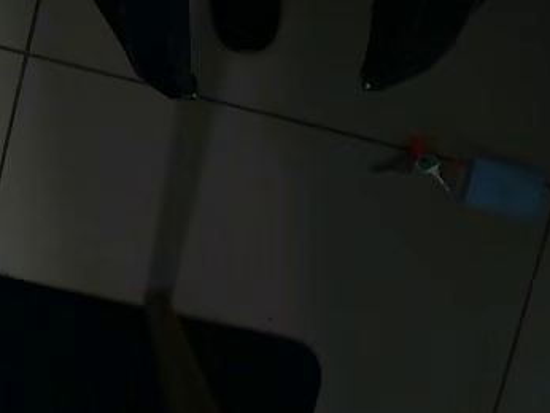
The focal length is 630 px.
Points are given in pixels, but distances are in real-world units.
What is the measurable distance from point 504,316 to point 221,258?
13.40 inches

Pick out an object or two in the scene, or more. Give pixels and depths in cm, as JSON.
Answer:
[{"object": "keys", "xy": [490, 185], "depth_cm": 73.1}]

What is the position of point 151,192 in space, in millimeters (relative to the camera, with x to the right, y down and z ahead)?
(-135, -15, 682)

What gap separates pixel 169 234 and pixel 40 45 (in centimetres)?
24.5

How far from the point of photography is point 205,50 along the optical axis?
0.668 meters

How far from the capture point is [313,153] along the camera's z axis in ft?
2.286

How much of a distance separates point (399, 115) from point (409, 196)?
91 mm

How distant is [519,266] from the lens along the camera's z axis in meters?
0.754

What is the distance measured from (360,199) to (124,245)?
0.266m

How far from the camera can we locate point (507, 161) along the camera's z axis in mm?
731

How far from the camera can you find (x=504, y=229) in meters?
0.742

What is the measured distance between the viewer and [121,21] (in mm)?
85

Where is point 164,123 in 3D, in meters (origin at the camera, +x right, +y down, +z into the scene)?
(-0.120, -0.090, 0.671)

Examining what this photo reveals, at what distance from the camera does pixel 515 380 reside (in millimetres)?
786

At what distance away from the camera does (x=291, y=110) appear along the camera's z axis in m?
0.689
